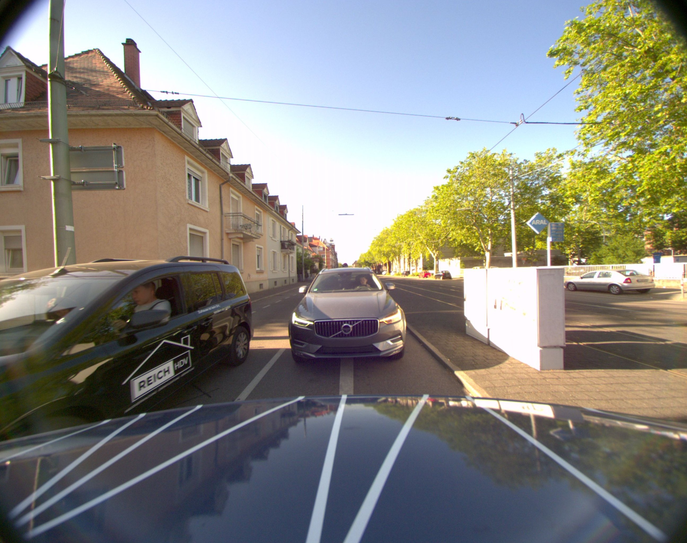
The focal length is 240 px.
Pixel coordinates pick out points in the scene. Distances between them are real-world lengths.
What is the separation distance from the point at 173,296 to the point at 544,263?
55562 millimetres

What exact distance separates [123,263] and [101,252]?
3.13 feet

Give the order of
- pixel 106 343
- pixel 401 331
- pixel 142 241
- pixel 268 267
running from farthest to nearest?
pixel 268 267
pixel 142 241
pixel 401 331
pixel 106 343

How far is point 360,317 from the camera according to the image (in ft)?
11.9

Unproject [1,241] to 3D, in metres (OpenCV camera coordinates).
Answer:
(-13.39, -1.28, 9.41)

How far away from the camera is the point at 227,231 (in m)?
14.3

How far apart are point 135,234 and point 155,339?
9.63 metres

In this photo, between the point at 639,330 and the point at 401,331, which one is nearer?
the point at 401,331

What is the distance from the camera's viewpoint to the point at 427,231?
135 feet

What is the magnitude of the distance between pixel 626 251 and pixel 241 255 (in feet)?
103

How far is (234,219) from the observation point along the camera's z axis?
16140 mm

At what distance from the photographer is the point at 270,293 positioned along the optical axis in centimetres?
1854

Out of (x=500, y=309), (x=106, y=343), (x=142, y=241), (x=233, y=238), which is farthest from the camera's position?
(x=233, y=238)

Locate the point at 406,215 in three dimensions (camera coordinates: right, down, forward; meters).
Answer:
(12.76, -12.13, 50.06)

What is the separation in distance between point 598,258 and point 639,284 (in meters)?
15.2

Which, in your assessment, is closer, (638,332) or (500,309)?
(500,309)

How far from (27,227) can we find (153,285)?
39.6ft

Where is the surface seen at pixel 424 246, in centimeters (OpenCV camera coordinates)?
(1864, -652, 5626)

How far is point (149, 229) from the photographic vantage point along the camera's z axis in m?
9.20

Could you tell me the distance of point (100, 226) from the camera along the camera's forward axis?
362 inches

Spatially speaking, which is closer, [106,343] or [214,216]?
[106,343]

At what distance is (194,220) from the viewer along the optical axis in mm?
11608

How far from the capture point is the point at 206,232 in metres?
12.6
